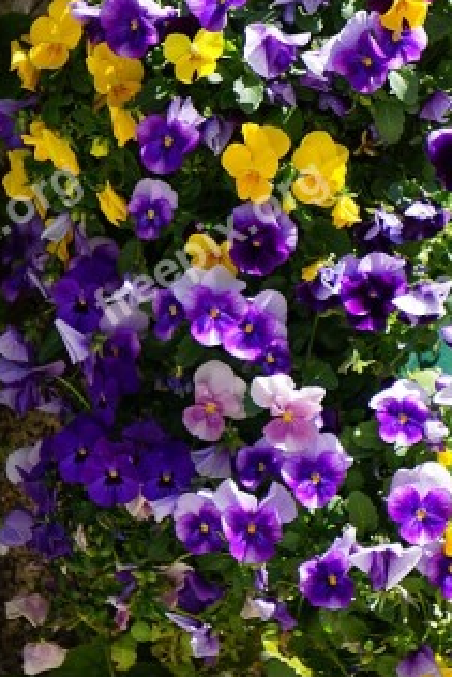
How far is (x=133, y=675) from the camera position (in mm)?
5508

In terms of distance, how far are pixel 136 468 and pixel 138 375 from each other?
0.11 m

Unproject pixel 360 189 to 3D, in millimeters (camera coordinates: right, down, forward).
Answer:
(157, -174, 4654)

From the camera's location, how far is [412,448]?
4.69 metres

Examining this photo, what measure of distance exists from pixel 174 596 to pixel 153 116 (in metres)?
0.60

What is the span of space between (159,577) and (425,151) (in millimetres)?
604

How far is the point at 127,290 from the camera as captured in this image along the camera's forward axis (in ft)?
15.2

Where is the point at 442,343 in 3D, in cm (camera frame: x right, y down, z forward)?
(28, 1, 510)

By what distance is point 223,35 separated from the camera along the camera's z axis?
4514 millimetres

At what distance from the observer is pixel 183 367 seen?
466cm

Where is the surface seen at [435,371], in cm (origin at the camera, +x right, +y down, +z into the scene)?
(25, 4, 481)

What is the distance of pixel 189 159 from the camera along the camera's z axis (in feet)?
15.2

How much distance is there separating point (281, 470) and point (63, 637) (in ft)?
4.76

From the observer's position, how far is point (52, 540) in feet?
16.0

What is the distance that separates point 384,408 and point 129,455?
0.31m

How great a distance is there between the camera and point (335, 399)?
189 inches

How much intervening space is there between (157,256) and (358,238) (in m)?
0.27

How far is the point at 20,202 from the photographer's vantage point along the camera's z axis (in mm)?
5455
